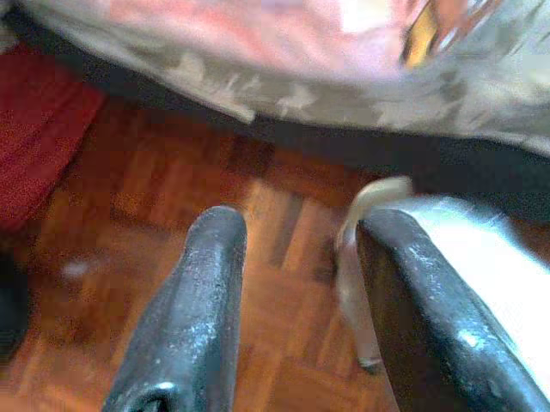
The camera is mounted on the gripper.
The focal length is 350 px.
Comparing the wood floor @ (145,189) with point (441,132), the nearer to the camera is point (441,132).
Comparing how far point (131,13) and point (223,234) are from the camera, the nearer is point (223,234).
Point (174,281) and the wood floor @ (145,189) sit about 61.4 centimetres from each other.
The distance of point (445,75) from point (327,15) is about 7.7 centimetres.
